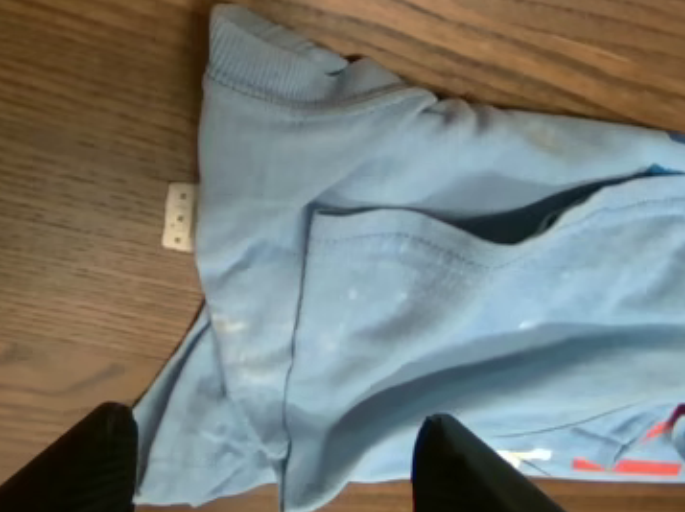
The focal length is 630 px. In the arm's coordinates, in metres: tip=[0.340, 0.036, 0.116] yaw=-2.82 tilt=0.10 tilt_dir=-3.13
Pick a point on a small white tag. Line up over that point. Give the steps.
Small white tag: at (177, 215)
Going straight down, the gripper lands at: (242, 149)
Error right in the image ≈ -0.024 m
Error up in the image ≈ -0.027 m
Image right, in the arm's axes = (cos(yaw), sin(yaw)) = (cos(-2.82), sin(-2.82)) = (-0.949, -0.316)
Image up, in the arm's axes = (-sin(yaw), cos(yaw)) = (0.316, -0.949)
Move = error right × image right + error up × image up = -0.024 × (-0.949, -0.316) + (-0.027) × (0.316, -0.949) = (0.014, 0.033) m
Goal = tip + move = (0.340, 0.036) + (0.014, 0.033) = (0.354, 0.069) m
Distance to move = √(0.014² + 0.033²) = 0.036 m
Lined up already (within 0.02 m)? 0.036 ≥ 0.02, so no
